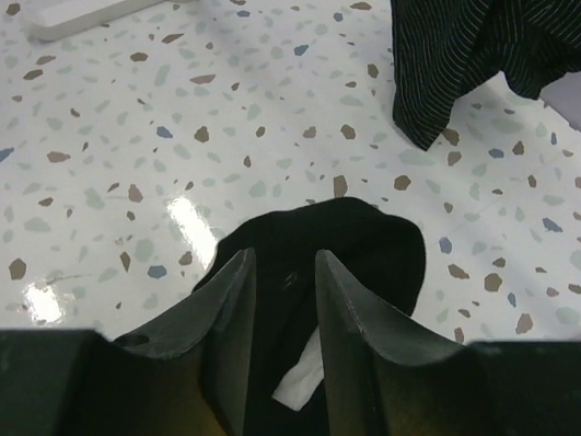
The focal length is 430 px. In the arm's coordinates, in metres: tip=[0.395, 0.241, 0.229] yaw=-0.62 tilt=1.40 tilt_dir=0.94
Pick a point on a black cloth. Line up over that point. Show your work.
Black cloth: at (532, 9)
Going straight down, the gripper lands at: (276, 351)
Gap right in the picture ~ 0.179 m
Gap up in the picture ~ 0.216 m
Picture right, in the arm's axes = (cos(yaw), sin(yaw)) = (cos(-0.62), sin(-0.62)) = (0.814, -0.581)
Picture up, in the arm's axes = (-sin(yaw), cos(yaw)) = (0.581, 0.814)
Move = gap right * picture right + gap up * picture up = 0.179 * (0.814, -0.581) + 0.216 * (0.581, 0.814) = (0.271, 0.072) m
Goal = tip + move = (0.395, 0.241) + (0.271, 0.072) = (0.666, 0.313) m
Distance to move = sqrt(0.271**2 + 0.072**2) = 0.280 m
Lined up to begin with (within 0.02 m)? 0.280 >= 0.02, so no
